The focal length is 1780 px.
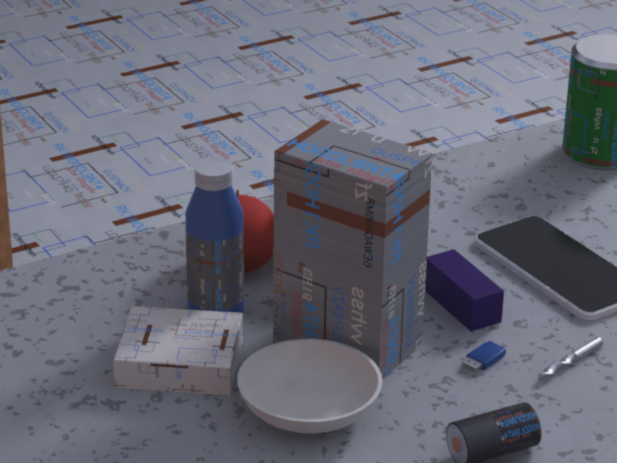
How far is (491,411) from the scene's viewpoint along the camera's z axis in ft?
4.217

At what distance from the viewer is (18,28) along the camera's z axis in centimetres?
417.1

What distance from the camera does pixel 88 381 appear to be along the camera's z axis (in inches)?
53.75

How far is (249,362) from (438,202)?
344 mm

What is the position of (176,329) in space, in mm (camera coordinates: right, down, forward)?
(-103, 76, 1382)

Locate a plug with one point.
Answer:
[483, 356]

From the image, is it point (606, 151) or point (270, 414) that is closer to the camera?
point (270, 414)

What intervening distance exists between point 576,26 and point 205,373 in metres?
3.029

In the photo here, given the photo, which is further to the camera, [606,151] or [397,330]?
[606,151]

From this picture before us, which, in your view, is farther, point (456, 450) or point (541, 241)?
point (541, 241)

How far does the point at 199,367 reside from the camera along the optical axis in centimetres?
134.0

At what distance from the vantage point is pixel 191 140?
3.683 metres

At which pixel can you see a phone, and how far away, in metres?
[554, 265], 1.508 metres

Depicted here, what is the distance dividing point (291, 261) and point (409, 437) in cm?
16.6

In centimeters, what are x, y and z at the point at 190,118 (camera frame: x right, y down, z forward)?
(-24.9, -24.0, 377.3)

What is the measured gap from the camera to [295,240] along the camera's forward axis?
1.354 metres

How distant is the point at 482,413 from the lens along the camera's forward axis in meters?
1.283

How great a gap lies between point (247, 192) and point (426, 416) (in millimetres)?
2182

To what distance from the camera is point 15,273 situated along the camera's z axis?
150.1 centimetres
